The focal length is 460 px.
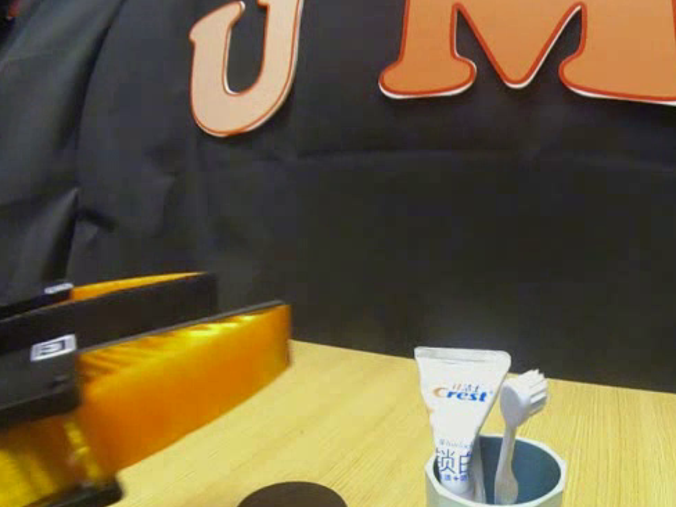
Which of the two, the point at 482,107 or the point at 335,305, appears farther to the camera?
the point at 335,305

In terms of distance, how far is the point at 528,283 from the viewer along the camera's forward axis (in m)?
0.492

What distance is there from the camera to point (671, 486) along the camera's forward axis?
25.9 cm

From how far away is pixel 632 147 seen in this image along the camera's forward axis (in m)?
0.381

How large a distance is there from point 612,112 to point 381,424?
0.458m

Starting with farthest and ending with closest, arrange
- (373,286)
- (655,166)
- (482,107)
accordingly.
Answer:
(373,286)
(482,107)
(655,166)

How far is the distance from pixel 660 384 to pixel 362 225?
463 millimetres

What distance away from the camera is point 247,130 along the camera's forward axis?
0.676 metres

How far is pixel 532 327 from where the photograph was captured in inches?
19.83

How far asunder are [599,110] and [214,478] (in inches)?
22.60

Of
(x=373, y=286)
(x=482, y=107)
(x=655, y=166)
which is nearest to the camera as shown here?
(x=655, y=166)

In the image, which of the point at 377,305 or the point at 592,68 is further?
the point at 377,305

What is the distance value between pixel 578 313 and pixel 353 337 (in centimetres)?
34.2

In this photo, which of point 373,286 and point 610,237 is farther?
point 373,286

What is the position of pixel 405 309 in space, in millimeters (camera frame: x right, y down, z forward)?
(94, 89, 608)

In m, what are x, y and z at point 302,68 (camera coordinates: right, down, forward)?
(-0.075, -0.304, 0.597)

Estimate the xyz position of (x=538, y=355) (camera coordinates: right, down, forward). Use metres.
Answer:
(0.255, 0.146, 0.510)

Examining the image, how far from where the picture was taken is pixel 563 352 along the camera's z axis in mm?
488

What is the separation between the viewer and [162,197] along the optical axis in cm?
85.3

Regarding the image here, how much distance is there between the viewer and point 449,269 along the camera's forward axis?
1.803ft

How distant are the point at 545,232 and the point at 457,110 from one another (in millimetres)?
194

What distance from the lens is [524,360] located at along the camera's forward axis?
52.3 centimetres

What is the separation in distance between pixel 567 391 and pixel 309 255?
0.427 metres
